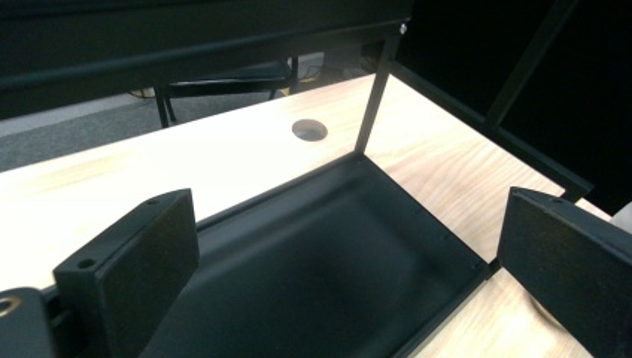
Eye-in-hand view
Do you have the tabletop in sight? Yes
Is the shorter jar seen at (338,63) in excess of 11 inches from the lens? This photo doesn't show any shorter jar.
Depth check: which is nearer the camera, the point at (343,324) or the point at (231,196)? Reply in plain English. The closer one is the point at (343,324).
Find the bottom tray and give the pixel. (328,252)
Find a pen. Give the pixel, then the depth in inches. The camera can't see the pen from here.
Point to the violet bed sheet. I can't spot any violet bed sheet.
